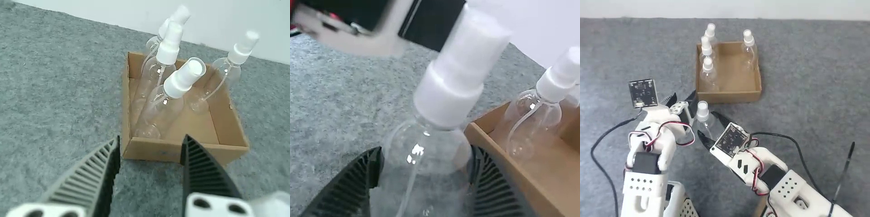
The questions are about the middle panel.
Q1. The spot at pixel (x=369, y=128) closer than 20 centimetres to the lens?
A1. no

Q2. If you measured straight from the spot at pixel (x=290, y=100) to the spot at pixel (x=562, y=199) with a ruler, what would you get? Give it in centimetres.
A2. My estimate is 29 centimetres.

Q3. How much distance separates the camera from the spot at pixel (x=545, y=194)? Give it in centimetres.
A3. Approximately 21 centimetres.

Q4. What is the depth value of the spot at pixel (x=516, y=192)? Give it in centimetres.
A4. Estimated at 9 centimetres.

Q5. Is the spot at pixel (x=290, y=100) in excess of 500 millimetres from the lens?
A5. no

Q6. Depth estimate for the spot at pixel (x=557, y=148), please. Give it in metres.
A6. Around 0.31 metres.

